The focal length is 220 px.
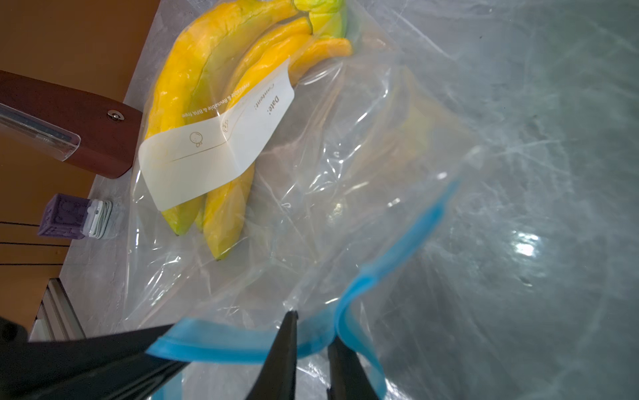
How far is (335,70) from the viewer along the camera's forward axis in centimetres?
17.9

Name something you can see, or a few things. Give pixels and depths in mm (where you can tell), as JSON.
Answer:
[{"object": "clear bag", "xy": [311, 207]}, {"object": "bananas", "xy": [180, 69], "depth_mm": 184}]

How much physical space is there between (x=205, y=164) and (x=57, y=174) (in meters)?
0.53

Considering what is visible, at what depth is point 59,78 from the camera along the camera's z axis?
0.44 m

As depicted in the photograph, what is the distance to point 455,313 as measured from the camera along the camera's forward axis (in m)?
0.11

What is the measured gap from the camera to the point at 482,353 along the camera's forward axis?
0.10m

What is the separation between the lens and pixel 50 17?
16.49 inches

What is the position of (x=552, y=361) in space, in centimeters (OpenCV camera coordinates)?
(9.6, 6.2, 9.0)

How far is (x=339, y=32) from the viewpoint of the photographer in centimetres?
17.6

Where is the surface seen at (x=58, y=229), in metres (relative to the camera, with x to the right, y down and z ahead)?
(-0.434, 0.055, 0.381)

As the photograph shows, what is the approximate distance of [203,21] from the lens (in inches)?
7.45

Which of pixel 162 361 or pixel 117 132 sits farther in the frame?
pixel 117 132

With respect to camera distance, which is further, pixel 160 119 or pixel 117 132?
pixel 117 132

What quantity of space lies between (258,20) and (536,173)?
0.21m

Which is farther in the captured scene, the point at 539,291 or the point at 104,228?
the point at 104,228

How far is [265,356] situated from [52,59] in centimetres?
66.8

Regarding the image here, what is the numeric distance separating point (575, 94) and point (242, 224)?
217 mm

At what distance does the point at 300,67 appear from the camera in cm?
17.5
